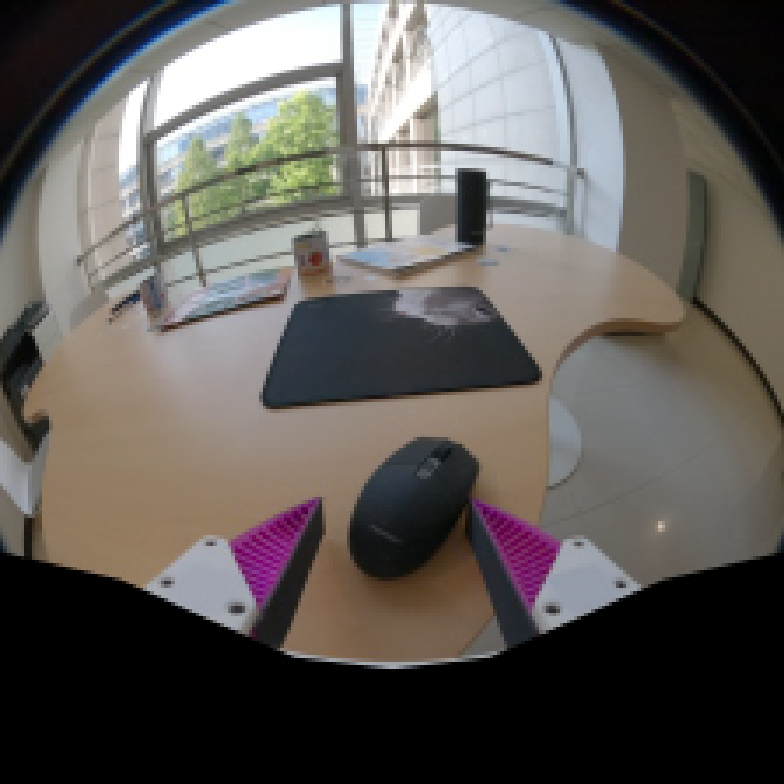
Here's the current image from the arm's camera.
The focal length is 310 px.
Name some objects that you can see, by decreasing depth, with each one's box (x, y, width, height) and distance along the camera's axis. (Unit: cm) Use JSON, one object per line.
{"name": "magazine", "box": [336, 234, 140, 39], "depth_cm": 61.6}
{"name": "black cylindrical speaker", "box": [455, 168, 31, 77], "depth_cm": 61.3}
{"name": "magazine", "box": [161, 270, 129, 59], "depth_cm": 54.2}
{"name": "black mouse pad", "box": [262, 287, 280, 123], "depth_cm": 35.7}
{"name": "black computer mouse", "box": [350, 438, 130, 140], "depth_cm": 15.6}

